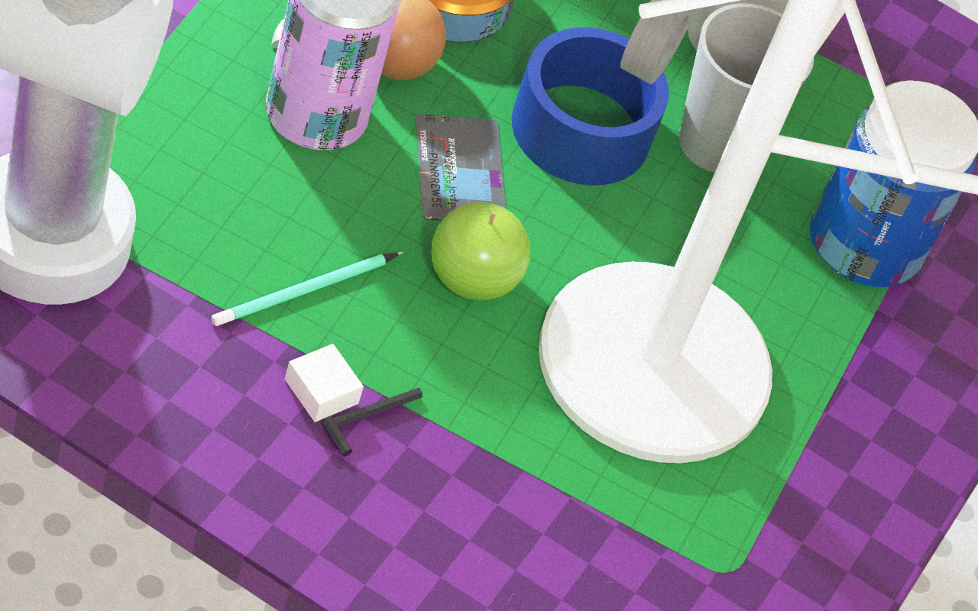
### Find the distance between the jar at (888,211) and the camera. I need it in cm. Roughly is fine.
173

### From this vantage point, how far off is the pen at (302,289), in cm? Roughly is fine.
169

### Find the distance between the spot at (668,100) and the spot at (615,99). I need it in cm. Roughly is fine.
6

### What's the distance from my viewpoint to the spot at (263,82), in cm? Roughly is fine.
179

